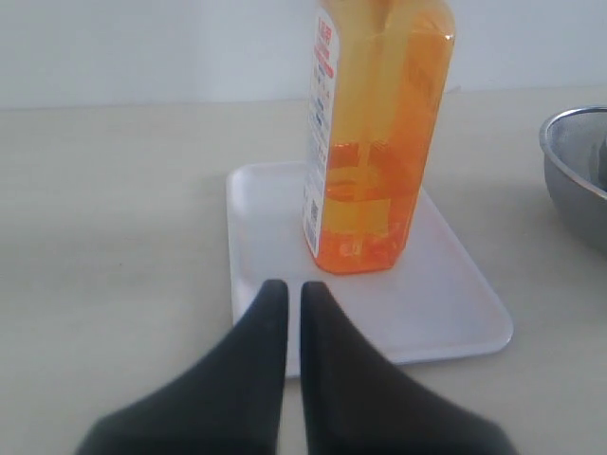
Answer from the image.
Is the tray seen at <446, 303> less than 80 centimeters from the camera? True or false?
True
Where along the depth axis is the bottle seen at <375, 142>, counting from the camera?
30.9 centimeters
Could you estimate how much farther the spot at pixel <304, 77> is from the camera than the spot at pixel <383, 63>?
38.6 centimeters
Checking: how far is the spot at pixel <199, 354> from my camera right now?
31.9 centimeters
For this image, determine the depth of the spot at pixel <178, 404>.
6.1 centimeters
